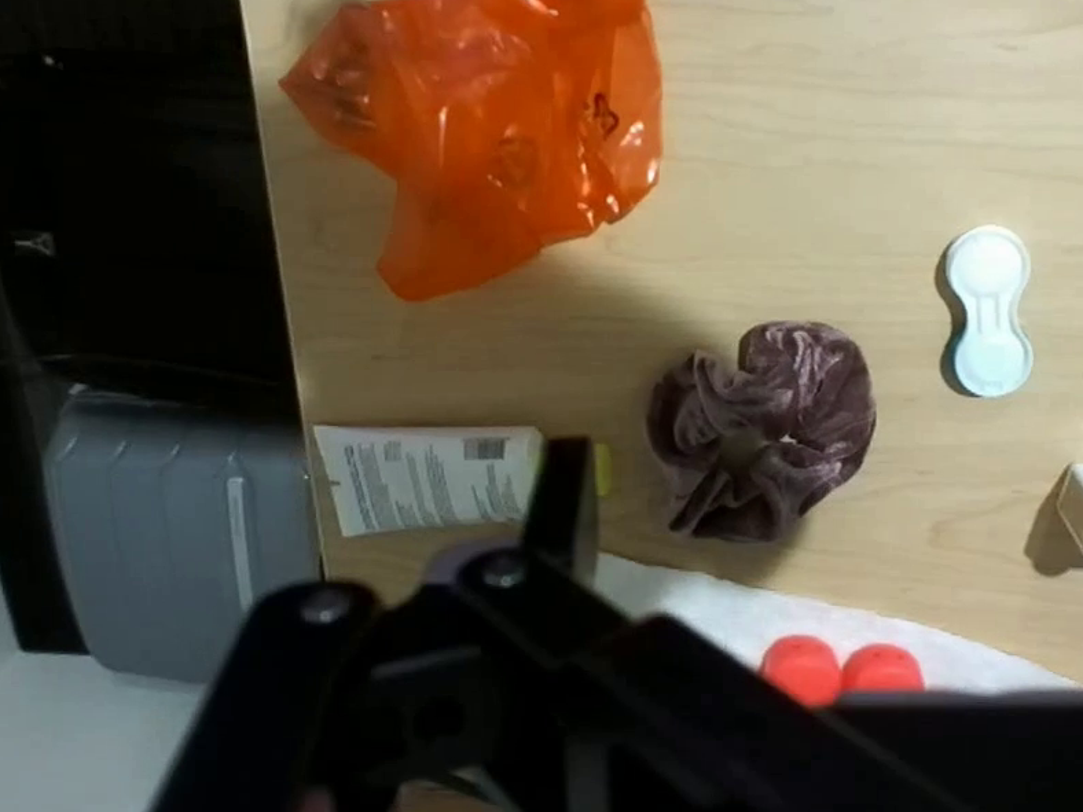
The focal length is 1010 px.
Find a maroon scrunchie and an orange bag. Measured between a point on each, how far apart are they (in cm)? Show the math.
Maroon scrunchie: pixel (762, 432), depth ~ 38.0 cm
Orange bag: pixel (500, 114), depth ~ 34.9 cm
Offset in the image plane ~ 14.5 cm
Depth offset = 38.0 - 34.9 = 3.1 cm
Straight-line distance = sqrt(offset in the image plane**2 + depth offset**2) = sqrt(14.5**2 + 3.1**2) = 14.8 cm
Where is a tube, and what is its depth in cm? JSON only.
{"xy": [433, 480], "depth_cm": 41.8}
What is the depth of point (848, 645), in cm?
45.4
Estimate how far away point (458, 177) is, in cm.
35.1
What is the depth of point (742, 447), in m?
0.417
